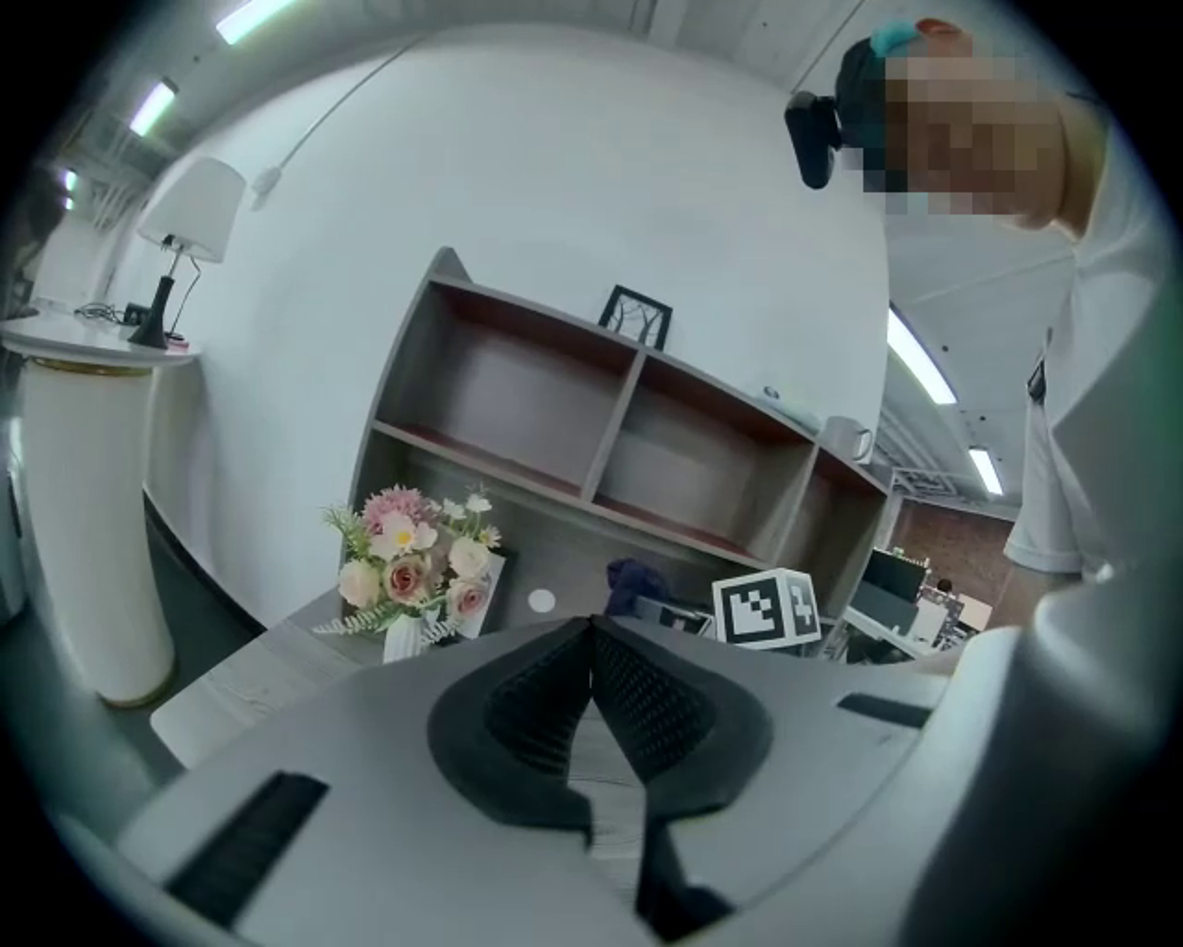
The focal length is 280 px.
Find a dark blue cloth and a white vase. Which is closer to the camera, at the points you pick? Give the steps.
Dark blue cloth: at (631, 579), depth ≈ 33.7 cm
White vase: at (403, 633), depth ≈ 28.7 cm
Depths: 28.7 < 33.7
Answer: white vase
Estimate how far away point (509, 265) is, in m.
0.43
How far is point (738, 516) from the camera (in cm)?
49.1
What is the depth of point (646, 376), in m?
0.41
